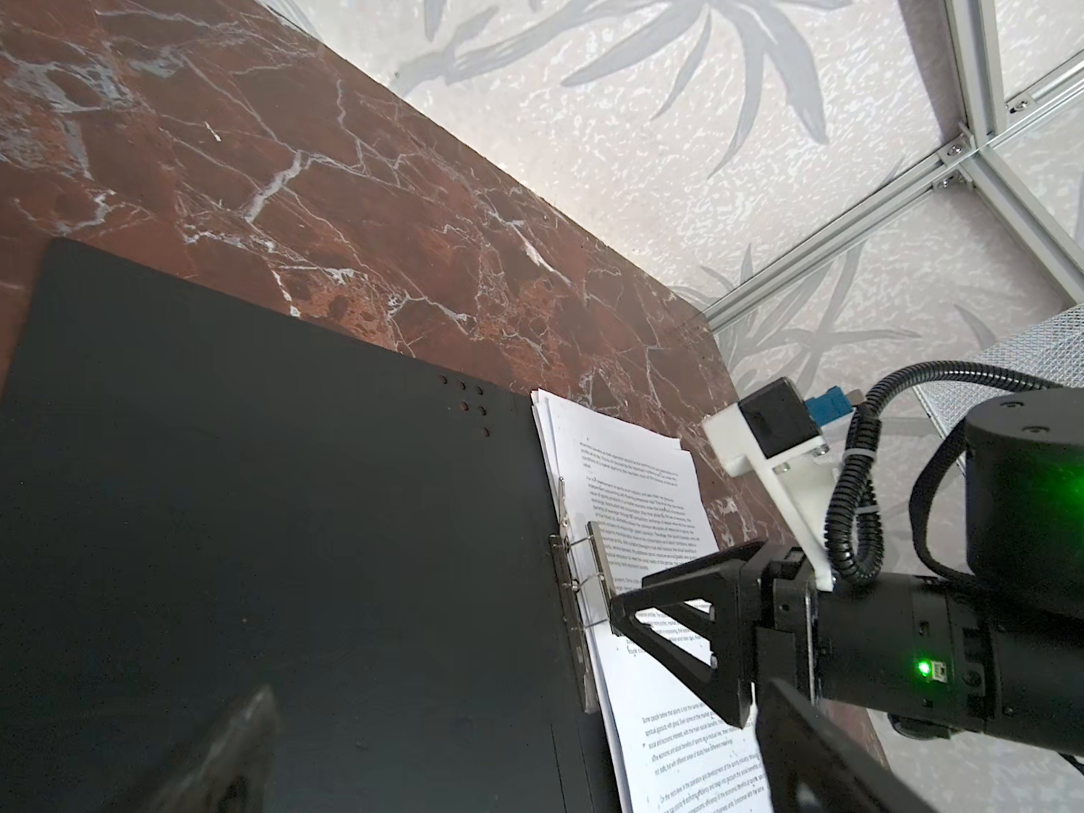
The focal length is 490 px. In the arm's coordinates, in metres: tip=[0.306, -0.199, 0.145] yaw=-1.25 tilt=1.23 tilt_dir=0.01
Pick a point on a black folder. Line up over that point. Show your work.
Black folder: at (260, 502)
Where the gripper would land: (264, 767)
Gap right in the picture: about -0.029 m
Gap up in the picture: about 0.089 m
Picture right, in the arm's axes = (cos(yaw), sin(yaw)) = (cos(-1.25), sin(-1.25)) = (0.315, -0.949)
Picture up, in the arm's axes = (-sin(yaw), cos(yaw)) = (0.949, 0.315)
Move = gap right * picture right + gap up * picture up = -0.029 * (0.315, -0.949) + 0.089 * (0.949, 0.315) = (0.075, 0.056) m
Target = tip + move = (0.306, -0.199) + (0.075, 0.056) = (0.381, -0.143) m
Length of the move = sqrt(0.075^2 + 0.056^2) = 0.094 m
Lined up before moving (within 0.02 m)? 0.094 >= 0.02, so no
